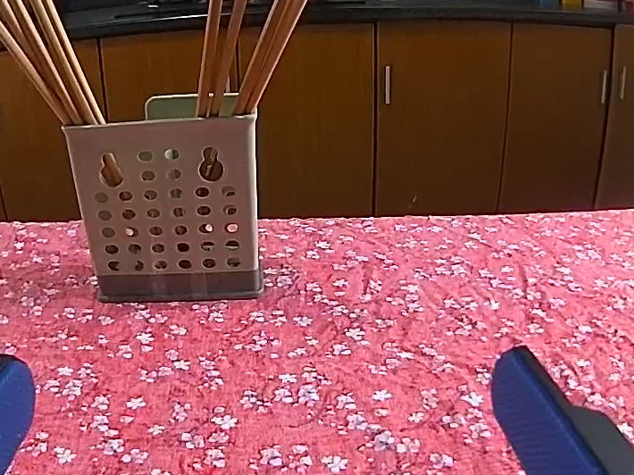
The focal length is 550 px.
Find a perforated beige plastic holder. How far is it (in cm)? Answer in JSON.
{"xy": [163, 192], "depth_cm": 37.7}
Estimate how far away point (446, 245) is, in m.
0.48
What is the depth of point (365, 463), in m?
0.26
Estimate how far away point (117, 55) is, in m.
1.43
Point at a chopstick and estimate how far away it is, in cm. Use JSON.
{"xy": [208, 54], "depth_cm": 32.8}
